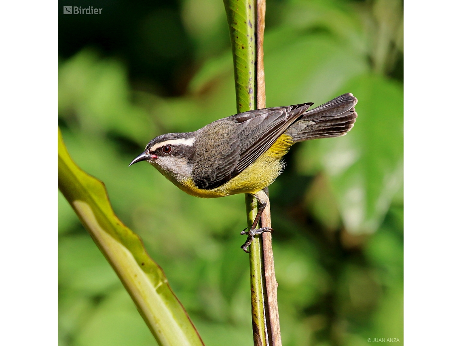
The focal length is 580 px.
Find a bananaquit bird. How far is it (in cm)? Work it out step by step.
Location: (244, 149)
Edges: (129, 164), (356, 114)
Size in pixels = sqrt((356 - 129)^2 + (164 - 114)^2) = 232 px
Physical size: about 10.8 cm
Distance from the camera = focal length * physical size / size in pixels = 580 * 10.8 / 232 = 27.0 cm
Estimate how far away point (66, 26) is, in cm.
32.1
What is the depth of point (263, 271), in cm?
22.8
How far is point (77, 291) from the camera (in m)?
0.32
